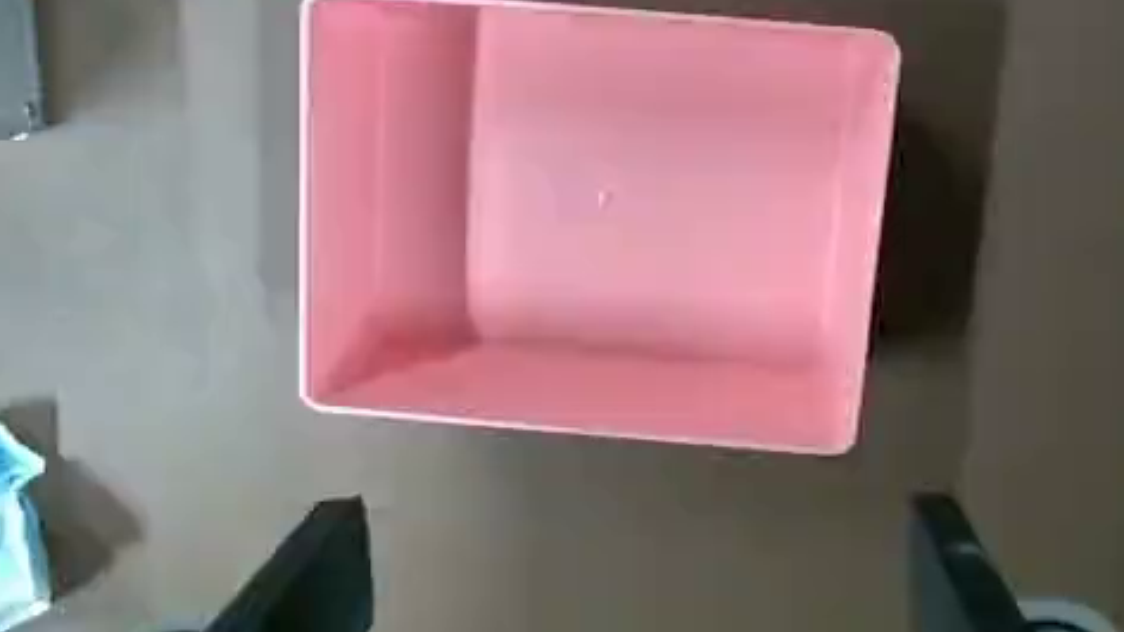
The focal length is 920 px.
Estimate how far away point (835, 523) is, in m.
0.644
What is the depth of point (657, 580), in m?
0.655
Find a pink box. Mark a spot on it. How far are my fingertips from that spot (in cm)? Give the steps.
Where the fingertips would meet: pixel (646, 504), depth ≈ 15.6 cm
Pink box: pixel (597, 215), depth ≈ 60.4 cm
Forward = object depth - fingertip depth = 60.4 - 15.6 = 44.8 cm
Right of the fingertips ≈ -5.6 cm
Down from the fingertips ≈ -3.3 cm
Total distance = sqrt(forward^2 + right^2 + down^2) = sqrt(44.8^2 + (-5.6)^2 + (-3.3)^2) = 45.3 cm
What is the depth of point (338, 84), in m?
0.534
